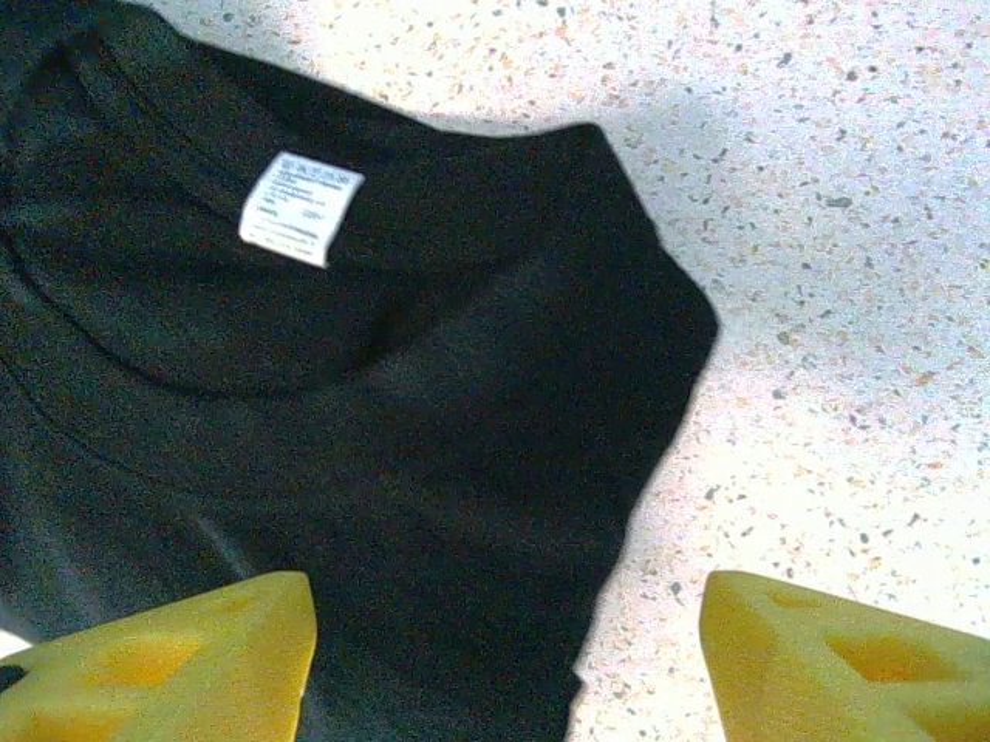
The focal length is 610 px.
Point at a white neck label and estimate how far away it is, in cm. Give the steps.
Pixel: (302, 209)
Edges: (251, 190), (341, 221)
Apparent size = √((341 - 251)² + (221 - 190)²) = 95 px
True size ≈ 2.9 cm
Depth = focal length · true size / apparent size = 610 · 2.9 / 95 = 18.6 cm
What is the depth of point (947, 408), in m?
0.181
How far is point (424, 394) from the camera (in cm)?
17.1
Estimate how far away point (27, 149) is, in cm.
18.8
